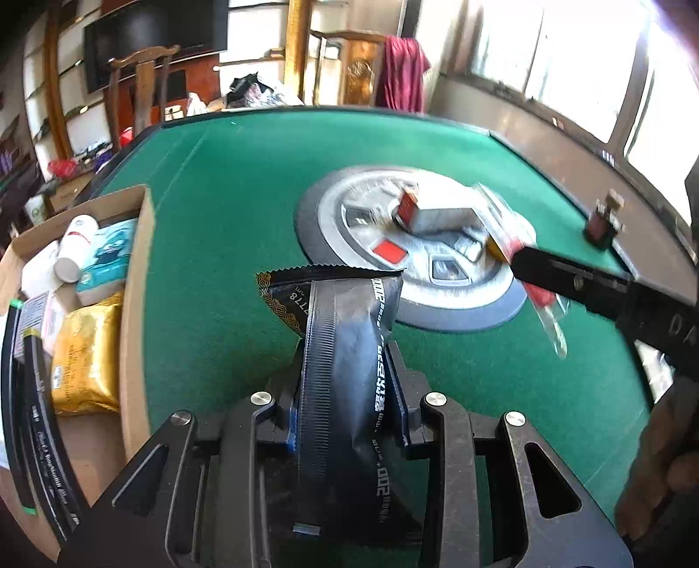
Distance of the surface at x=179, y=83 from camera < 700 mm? No
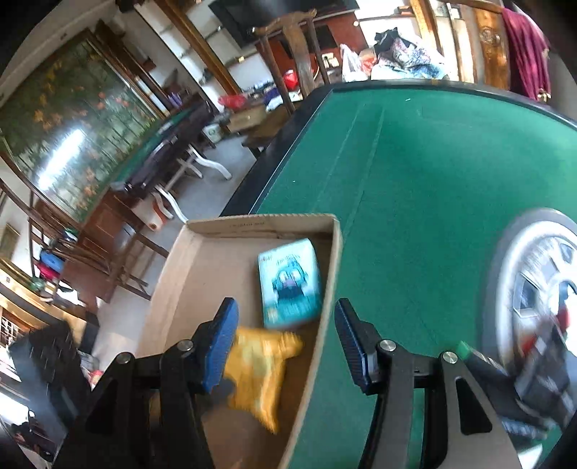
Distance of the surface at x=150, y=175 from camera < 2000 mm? Yes
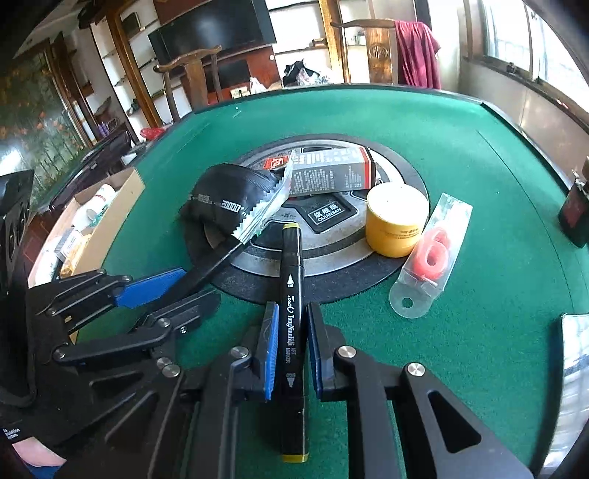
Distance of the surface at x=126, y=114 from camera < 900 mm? No
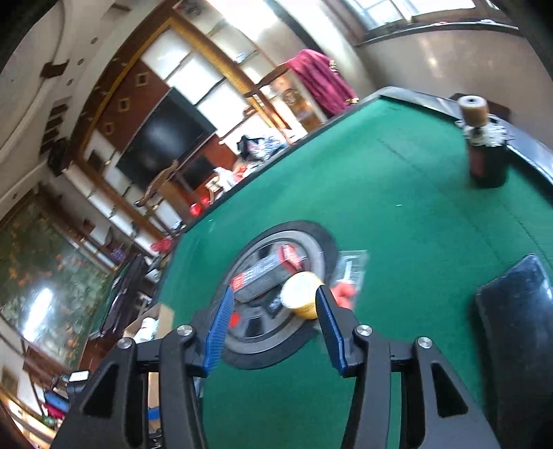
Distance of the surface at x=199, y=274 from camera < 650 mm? Yes
